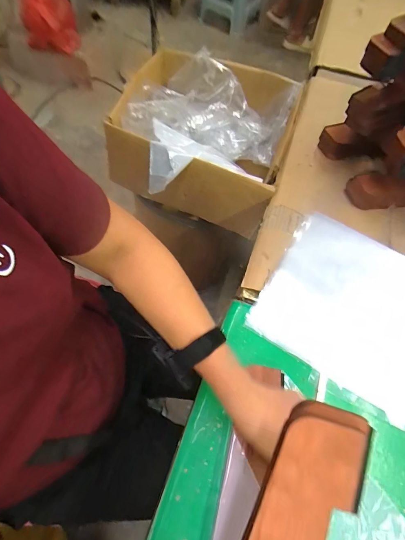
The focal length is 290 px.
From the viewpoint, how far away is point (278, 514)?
0.651 ft

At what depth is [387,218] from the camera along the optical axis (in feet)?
1.789

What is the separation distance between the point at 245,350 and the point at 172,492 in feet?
0.633

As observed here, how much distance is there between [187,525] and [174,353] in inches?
7.45

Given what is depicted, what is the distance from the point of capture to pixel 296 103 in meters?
0.663

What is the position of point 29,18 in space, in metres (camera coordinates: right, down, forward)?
(-0.803, -1.168, 1.327)

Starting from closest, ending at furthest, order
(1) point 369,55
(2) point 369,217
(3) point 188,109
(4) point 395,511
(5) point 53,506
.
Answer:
(4) point 395,511 → (5) point 53,506 → (1) point 369,55 → (2) point 369,217 → (3) point 188,109

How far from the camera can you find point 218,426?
14.47 inches

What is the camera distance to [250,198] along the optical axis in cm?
58.2

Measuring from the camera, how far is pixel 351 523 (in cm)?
33.1

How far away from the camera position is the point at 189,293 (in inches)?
13.02

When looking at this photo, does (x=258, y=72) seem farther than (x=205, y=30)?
No

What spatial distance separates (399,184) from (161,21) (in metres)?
2.235

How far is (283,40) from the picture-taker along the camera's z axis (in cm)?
195.1

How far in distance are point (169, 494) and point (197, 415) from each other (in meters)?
0.089

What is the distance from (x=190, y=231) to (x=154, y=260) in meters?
0.467

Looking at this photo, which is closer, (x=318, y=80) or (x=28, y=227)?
(x=28, y=227)

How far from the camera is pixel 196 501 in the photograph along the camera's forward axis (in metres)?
0.329

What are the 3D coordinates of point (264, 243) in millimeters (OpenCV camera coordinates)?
(106, -46, 500)

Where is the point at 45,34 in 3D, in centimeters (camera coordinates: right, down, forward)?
(-74.6, -110.9, 135.0)

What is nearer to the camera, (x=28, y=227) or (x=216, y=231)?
(x=28, y=227)

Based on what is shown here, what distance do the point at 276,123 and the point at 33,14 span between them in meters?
1.402

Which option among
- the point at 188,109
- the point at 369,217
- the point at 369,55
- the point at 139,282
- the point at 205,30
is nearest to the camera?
the point at 139,282
